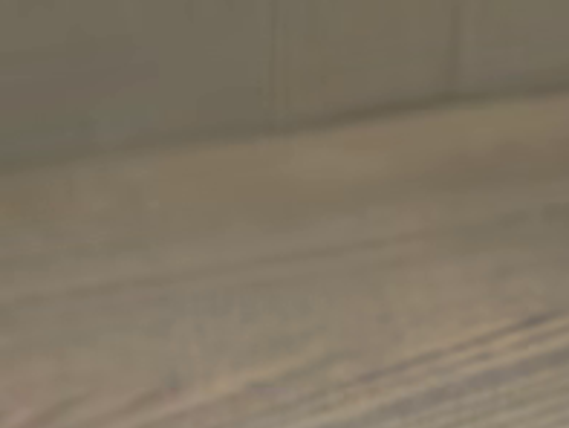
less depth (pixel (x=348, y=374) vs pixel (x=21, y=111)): Pixel (x=348, y=374)
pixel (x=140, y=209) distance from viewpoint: 57 cm
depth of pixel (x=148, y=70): 62 cm
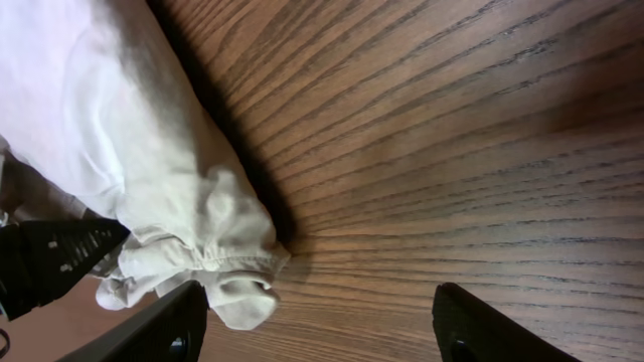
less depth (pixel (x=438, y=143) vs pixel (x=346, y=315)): Pixel (x=438, y=143)
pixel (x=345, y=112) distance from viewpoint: 15 cm
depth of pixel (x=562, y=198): 12 cm
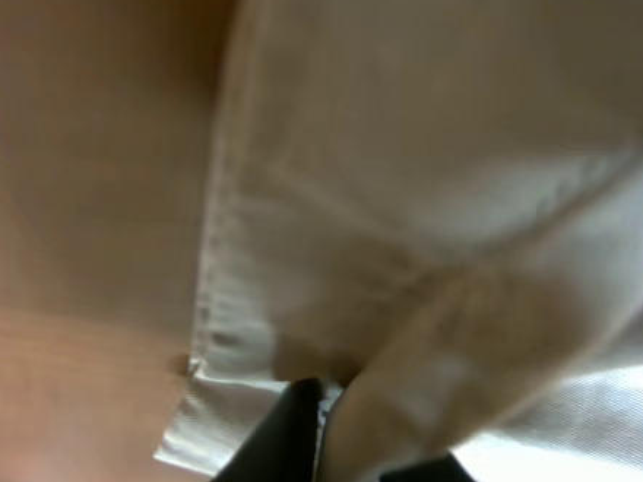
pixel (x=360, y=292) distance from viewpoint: 8 cm
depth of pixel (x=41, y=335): 10 cm
